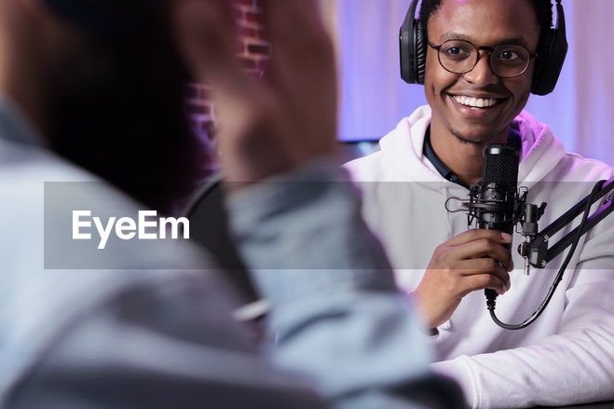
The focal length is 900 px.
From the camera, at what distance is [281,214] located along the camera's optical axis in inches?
20.3

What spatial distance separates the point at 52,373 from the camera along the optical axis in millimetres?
346

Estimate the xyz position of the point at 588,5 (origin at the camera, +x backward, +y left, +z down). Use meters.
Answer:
(-3.71, -1.11, -0.79)

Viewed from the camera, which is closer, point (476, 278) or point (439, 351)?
point (476, 278)

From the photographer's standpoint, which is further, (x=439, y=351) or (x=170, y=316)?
(x=439, y=351)

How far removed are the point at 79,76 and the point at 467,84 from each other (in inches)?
56.6

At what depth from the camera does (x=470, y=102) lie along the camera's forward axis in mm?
1840

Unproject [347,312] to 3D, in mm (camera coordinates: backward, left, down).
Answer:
(-501, -22, 60)

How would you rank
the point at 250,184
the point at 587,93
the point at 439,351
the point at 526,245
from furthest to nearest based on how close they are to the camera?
the point at 587,93 → the point at 439,351 → the point at 526,245 → the point at 250,184

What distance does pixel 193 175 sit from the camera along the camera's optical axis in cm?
60

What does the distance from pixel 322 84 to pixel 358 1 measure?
13.0 ft

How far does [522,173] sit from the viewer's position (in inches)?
74.2

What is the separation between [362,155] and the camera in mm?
2413

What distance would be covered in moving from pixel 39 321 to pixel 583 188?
1702mm

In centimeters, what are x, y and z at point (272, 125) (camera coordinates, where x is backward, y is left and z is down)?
(-52, 2, -5)

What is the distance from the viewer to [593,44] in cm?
371

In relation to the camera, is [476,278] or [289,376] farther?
[476,278]

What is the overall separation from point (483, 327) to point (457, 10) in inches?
24.9

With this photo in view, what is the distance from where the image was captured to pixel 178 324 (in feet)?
1.24

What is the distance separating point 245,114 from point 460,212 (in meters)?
1.47

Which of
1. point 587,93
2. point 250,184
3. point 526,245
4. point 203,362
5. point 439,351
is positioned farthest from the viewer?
point 587,93

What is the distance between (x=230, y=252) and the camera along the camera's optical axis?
3.24 feet

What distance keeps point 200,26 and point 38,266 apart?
0.19 metres
